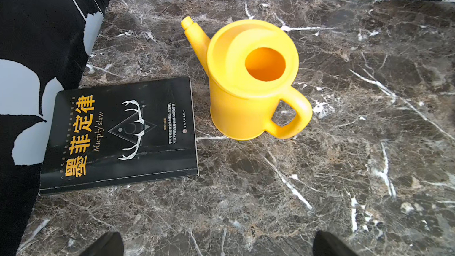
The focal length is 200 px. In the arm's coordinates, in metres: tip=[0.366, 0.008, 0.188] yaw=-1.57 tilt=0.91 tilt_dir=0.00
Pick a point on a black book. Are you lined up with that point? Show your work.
Black book: at (123, 134)
Spot straight below the gripper: (217, 232)
Offset right in the image ≈ -0.133 m
Offset up in the image ≈ 0.118 m
Image right, in the arm's axes = (cos(yaw), sin(yaw)) = (cos(-1.57), sin(-1.57)) = (0.001, -1.000)
Image up, in the arm's axes = (-sin(yaw), cos(yaw)) = (1.000, 0.001)
Move = offset right × image right + offset up × image up = -0.133 × (0.001, -1.000) + 0.118 × (1.000, 0.001) = (0.118, 0.133) m
Goal = tip + move = (0.366, 0.008) + (0.118, 0.133) = (0.484, 0.141) m
Distance to move = √(0.118² + 0.133²) = 0.178 m
Lined up (within 0.02 m)? 0.178 ≥ 0.02, so no
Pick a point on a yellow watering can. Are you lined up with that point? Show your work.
Yellow watering can: at (248, 59)
Spot straight below the gripper: (217, 232)
Offset right in the image ≈ 0.033 m
Offset up in the image ≈ 0.154 m
Image right, in the arm's axes = (cos(yaw), sin(yaw)) = (cos(-1.57), sin(-1.57)) = (0.001, -1.000)
Image up, in the arm's axes = (-sin(yaw), cos(yaw)) = (1.000, 0.001)
Move = offset right × image right + offset up × image up = 0.033 × (0.001, -1.000) + 0.154 × (1.000, 0.001) = (0.154, -0.033) m
Goal = tip + move = (0.366, 0.008) + (0.154, -0.033) = (0.520, -0.025) m
Distance to move = √(0.154² + (-0.033)²) = 0.157 m
Lined up (within 0.02 m)? 0.157 ≥ 0.02, so no
